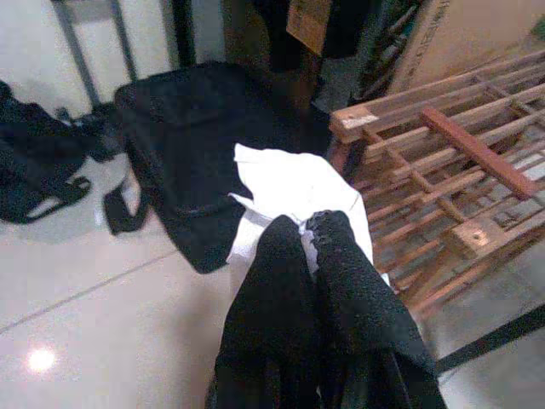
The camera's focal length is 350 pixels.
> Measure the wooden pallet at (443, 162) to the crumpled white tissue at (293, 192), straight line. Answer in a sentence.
The distance separating the wooden pallet at (443, 162) and the crumpled white tissue at (293, 192) is roughly 13.6 inches.
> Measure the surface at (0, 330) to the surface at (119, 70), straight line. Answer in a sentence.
The distance separating the surface at (0, 330) and the surface at (119, 70) is roughly 25.8 inches.
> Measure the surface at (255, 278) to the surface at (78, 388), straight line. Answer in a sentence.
The distance separating the surface at (255, 278) and the surface at (78, 388) is roughly 27.2 inches.
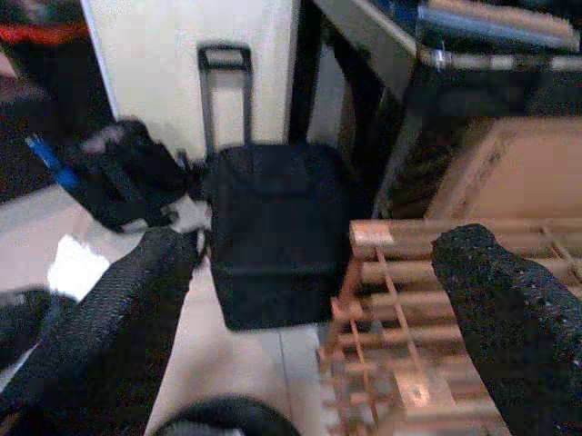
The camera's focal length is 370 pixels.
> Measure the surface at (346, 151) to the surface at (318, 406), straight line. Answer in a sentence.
The distance separating the surface at (346, 151) and the surface at (318, 406) is roughly 23.7 inches.
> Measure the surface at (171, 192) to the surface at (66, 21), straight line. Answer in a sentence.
The distance separating the surface at (171, 192) and the surface at (66, 21) is roughly 22.4 inches.
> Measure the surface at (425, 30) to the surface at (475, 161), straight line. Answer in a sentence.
The distance separating the surface at (425, 30) and the surface at (475, 161) is roughly 6.7 inches.
